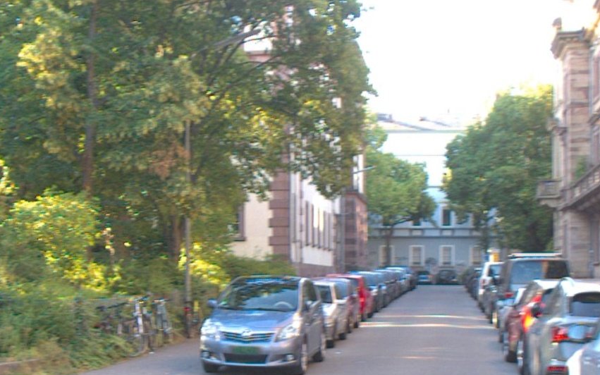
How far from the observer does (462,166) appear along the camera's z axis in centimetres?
7331

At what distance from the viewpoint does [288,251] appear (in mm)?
52634

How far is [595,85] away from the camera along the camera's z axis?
182 feet

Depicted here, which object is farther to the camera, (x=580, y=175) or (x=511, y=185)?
(x=511, y=185)

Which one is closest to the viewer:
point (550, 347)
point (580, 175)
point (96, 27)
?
point (550, 347)

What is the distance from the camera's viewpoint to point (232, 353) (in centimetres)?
1863

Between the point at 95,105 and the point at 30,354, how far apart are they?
9.81 m

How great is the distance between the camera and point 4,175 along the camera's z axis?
25230mm

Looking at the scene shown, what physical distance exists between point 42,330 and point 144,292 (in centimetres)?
649

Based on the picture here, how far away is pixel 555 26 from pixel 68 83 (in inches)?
1518

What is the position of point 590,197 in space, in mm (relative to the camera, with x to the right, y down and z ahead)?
(12339, 436, 49475)

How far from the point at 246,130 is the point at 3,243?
1072 cm

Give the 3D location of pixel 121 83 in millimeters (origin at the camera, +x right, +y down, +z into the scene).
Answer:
(-3898, -2166, 24856)

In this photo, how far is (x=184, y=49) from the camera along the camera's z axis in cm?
2985

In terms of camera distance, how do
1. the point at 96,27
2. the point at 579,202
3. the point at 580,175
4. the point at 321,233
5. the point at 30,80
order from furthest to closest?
1. the point at 321,233
2. the point at 580,175
3. the point at 579,202
4. the point at 96,27
5. the point at 30,80

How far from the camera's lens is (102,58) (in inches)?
985

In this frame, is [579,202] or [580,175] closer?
[579,202]

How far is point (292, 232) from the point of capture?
180 ft

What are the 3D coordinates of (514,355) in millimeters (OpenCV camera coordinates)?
(4099, 3072, 21936)

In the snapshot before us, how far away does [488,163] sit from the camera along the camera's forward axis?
233 ft

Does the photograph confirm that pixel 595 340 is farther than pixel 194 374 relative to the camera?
No

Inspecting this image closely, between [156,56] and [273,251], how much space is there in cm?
2351

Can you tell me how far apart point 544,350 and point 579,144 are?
4386 centimetres
